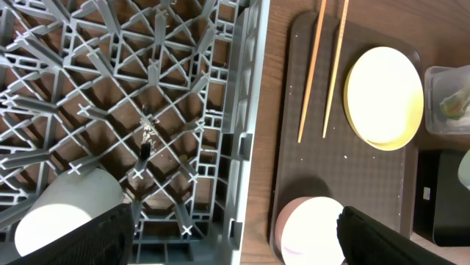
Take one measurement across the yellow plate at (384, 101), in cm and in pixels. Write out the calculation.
Actual size ≈ 18.3 cm
Edge pixels: (383, 47), (383, 149)
Size in pixels = 149 − 47 = 102 px
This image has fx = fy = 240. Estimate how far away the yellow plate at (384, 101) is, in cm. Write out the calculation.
Distance from the camera = focal length × actual size ÷ size in pixels = 240 × 18.3 ÷ 102 = 43.1 cm
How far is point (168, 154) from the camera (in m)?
0.318
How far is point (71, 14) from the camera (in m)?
0.276
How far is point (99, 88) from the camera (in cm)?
29.3
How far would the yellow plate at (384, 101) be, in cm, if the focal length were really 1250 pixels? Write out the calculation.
Distance from the camera = focal length × actual size ÷ size in pixels = 1250 × 18.3 ÷ 102 = 224.3 cm
